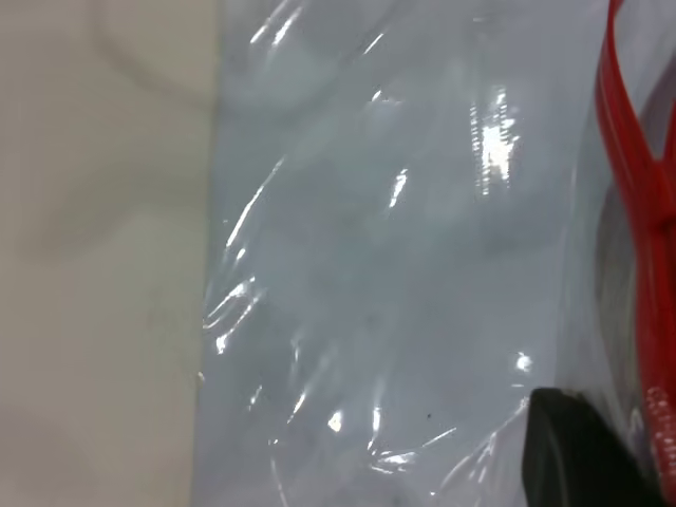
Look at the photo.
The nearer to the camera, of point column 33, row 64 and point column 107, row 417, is point column 107, row 417.
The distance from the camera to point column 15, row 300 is 31 cm.
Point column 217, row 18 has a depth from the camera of 30 cm.
